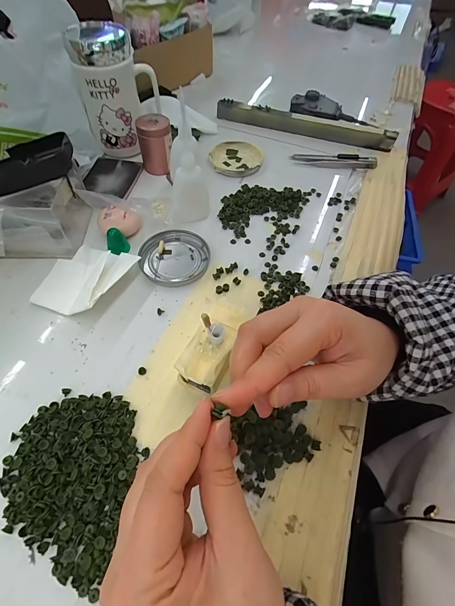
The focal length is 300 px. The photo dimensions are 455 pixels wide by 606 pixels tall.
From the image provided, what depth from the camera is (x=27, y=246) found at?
0.325 metres

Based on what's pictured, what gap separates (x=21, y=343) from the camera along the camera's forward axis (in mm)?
282

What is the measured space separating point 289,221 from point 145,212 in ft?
0.594

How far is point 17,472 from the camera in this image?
8.71 inches

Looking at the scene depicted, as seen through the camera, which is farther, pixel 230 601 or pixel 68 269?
pixel 68 269

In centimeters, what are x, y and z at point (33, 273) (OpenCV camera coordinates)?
(-21.5, -3.2, 33.1)

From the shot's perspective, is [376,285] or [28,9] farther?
[28,9]

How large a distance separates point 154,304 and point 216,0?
2.872 feet

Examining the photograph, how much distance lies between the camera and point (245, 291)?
32.6cm

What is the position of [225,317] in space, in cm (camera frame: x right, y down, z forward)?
(-0.2, 1.3, 26.8)

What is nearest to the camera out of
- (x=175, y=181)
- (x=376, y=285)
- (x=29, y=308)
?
(x=376, y=285)

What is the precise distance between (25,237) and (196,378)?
0.242 meters

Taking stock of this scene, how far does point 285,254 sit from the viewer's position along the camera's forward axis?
1.174ft

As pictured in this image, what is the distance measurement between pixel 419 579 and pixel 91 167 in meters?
0.549

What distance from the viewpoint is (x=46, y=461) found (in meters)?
0.219

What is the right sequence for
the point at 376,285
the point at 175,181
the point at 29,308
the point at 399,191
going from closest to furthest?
the point at 376,285
the point at 29,308
the point at 175,181
the point at 399,191

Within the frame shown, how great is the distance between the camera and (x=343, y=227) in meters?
0.384

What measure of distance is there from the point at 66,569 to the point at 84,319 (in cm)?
19.2

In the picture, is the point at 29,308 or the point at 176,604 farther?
the point at 29,308

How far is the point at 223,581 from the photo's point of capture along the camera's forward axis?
120 millimetres

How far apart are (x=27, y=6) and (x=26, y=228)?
0.269 m

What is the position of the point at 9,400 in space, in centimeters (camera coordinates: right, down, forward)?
(-18.4, 8.3, 25.3)

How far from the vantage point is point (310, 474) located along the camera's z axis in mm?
232
